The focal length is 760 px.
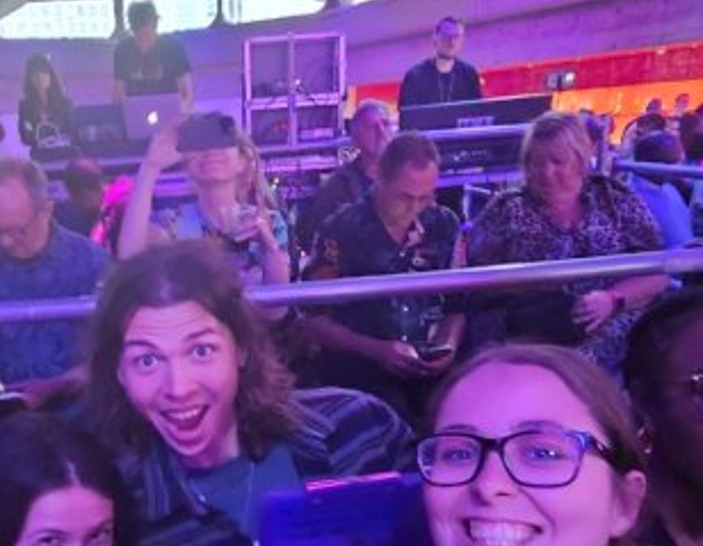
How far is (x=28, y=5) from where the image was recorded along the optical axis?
673 inches

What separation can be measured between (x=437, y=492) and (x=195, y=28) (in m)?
18.2

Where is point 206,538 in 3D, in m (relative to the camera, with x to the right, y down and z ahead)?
(-0.26, 0.48, 1.31)

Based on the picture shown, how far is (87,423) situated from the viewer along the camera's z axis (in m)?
1.42

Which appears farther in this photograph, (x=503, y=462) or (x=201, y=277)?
(x=201, y=277)

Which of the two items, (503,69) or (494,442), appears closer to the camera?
(494,442)

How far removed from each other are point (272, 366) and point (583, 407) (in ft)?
2.32

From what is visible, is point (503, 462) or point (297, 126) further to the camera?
point (297, 126)

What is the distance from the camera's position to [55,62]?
16.4 metres

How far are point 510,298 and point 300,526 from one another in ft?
6.76

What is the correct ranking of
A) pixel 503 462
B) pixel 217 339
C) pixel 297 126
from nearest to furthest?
pixel 503 462, pixel 217 339, pixel 297 126

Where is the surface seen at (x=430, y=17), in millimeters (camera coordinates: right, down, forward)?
(1203, -4472, 15430)

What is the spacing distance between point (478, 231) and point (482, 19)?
468 inches

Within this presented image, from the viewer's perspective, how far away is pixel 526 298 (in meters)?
3.04

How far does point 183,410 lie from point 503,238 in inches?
78.9

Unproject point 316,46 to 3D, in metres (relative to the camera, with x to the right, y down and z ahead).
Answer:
(-0.41, -2.04, 7.60)

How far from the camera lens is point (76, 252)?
2.88 m

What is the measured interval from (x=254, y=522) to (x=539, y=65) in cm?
1379

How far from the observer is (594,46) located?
516 inches

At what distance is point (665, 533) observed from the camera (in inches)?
52.0

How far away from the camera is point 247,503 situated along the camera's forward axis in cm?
137

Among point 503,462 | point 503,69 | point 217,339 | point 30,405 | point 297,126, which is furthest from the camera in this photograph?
point 503,69

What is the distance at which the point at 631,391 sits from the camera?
56.8 inches
